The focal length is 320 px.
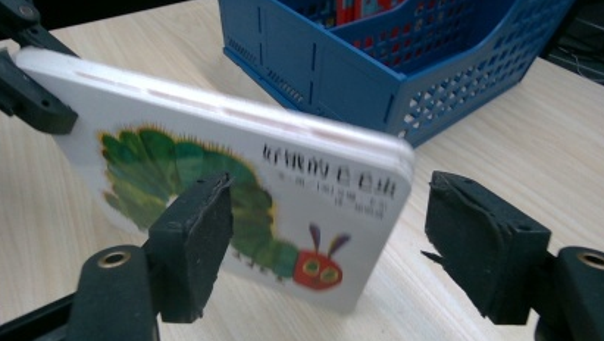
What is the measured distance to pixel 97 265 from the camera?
2.45 inches

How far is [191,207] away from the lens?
0.249 ft

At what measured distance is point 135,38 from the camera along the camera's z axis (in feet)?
1.34

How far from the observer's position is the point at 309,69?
27.3 centimetres

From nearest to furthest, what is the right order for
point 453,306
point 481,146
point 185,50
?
point 453,306 < point 481,146 < point 185,50

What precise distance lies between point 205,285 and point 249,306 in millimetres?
135

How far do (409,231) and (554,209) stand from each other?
0.417 feet

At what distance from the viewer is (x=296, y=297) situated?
20.2 centimetres

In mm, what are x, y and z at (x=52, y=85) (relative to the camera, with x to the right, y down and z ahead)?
(-112, -38, 142)

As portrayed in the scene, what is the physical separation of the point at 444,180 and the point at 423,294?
144mm

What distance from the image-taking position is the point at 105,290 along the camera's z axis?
0.183 feet

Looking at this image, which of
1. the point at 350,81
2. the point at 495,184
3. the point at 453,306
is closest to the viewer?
the point at 453,306

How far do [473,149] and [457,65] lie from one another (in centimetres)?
9.5

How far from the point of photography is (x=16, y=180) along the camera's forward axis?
0.831 ft

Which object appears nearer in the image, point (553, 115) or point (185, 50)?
point (553, 115)

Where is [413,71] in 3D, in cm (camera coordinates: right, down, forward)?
(13.1, -11.6, 37.4)

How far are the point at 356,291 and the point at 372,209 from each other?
0.07 m

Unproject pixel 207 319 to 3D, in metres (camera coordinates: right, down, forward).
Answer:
(-0.057, 0.090, 0.192)

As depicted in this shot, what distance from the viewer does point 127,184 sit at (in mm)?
182

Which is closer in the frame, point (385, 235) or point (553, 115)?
point (385, 235)

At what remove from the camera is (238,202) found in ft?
0.52

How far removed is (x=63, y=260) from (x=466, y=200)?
245 mm

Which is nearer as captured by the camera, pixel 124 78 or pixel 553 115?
pixel 124 78
